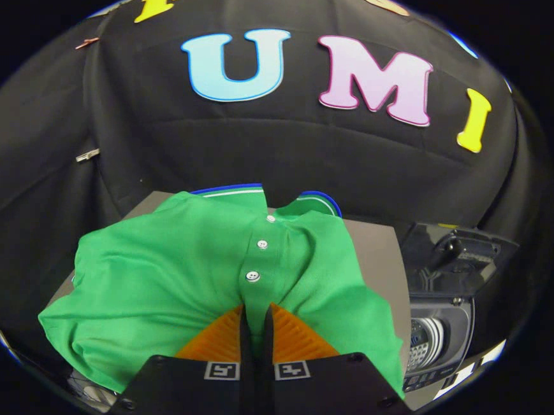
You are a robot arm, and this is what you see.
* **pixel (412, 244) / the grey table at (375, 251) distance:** 5.3 inches
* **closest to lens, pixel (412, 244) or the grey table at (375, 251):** The grey table at (375, 251)
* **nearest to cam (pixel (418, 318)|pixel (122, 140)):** Pixel (418, 318)
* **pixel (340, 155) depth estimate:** 25.0 inches
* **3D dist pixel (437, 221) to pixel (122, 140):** 55.3 inches
